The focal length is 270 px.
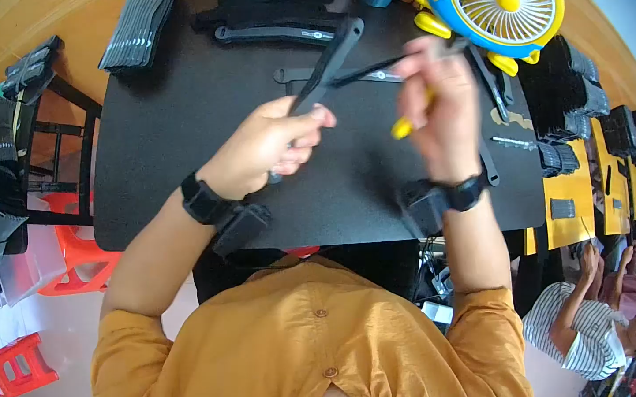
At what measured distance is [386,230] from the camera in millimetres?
359

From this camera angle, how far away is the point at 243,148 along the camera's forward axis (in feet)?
0.796

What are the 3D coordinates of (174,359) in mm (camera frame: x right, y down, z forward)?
(-131, 150, 193)

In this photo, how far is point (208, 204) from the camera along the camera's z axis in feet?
0.788

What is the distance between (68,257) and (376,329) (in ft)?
2.924

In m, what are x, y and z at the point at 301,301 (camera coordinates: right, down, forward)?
(-0.017, 0.116, 0.291)

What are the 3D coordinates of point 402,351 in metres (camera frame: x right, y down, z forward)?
(0.088, 0.148, 0.227)

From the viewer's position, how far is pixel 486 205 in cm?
28.1

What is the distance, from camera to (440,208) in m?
0.277

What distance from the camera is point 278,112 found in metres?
0.264

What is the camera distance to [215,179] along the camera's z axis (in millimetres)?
240

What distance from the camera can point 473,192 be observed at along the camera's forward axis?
0.830 ft

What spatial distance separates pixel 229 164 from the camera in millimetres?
241
